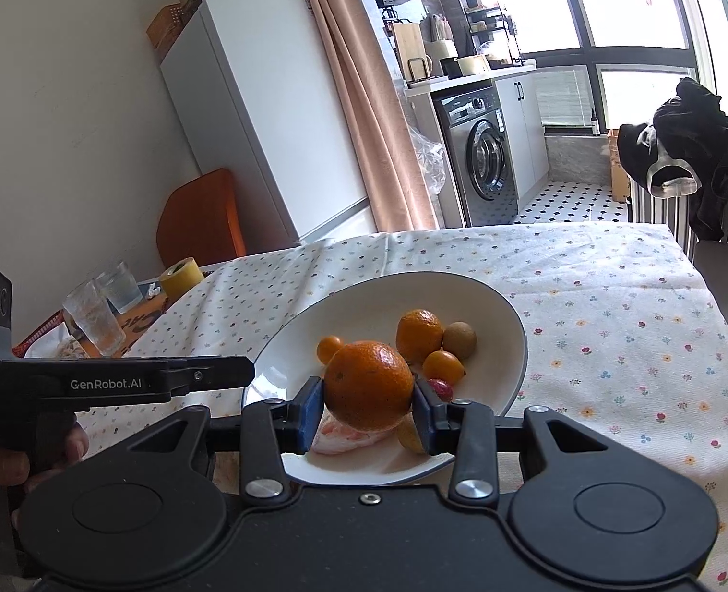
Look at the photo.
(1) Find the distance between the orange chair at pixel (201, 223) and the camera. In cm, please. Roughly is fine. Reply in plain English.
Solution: In camera coordinates, the orange chair at pixel (201, 223) has a depth of 116 centimetres.
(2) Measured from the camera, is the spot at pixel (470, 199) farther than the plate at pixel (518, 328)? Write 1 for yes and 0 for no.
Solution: 1
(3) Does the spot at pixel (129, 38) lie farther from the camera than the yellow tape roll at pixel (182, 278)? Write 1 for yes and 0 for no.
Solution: 1
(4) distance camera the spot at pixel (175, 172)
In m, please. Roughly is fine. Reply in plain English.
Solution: Seen from the camera, the spot at pixel (175, 172) lies at a depth of 1.26 metres.
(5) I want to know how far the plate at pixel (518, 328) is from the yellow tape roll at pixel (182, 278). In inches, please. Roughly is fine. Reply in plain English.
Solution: Straight-line distance, the plate at pixel (518, 328) to the yellow tape roll at pixel (182, 278): 22 inches.
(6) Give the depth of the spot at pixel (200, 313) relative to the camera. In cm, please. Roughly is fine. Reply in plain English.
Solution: The range from the camera to the spot at pixel (200, 313) is 47 centimetres.
